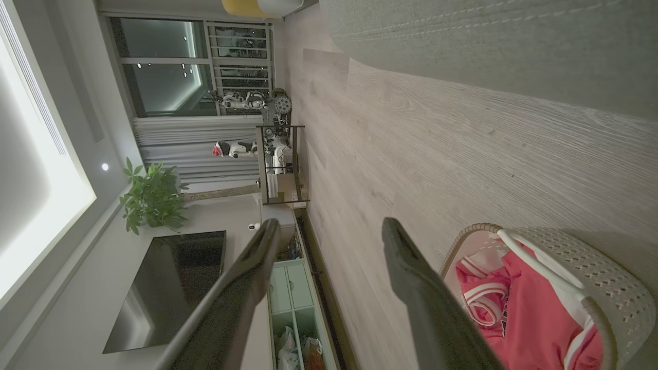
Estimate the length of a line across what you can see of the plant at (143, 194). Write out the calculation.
Real size ~ 79.2 cm
Opposite edges: (120, 196), (180, 192)
Size in the image = sqrt((180 - 120)**2 + (196 - 192)**2) = 60 px
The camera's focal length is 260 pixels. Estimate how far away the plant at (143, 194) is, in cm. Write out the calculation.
Distance from the camera = focal length * real size / size in the image = 260 * 79.2 / 60 = 343.2 cm
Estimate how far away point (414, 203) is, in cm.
81.9
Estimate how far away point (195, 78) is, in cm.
370.4
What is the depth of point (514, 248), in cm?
32.8
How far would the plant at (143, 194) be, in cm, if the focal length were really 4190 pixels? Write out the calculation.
Distance from the camera = focal length * real size / size in the image = 4190 * 79.2 / 60 = 5530.8 cm
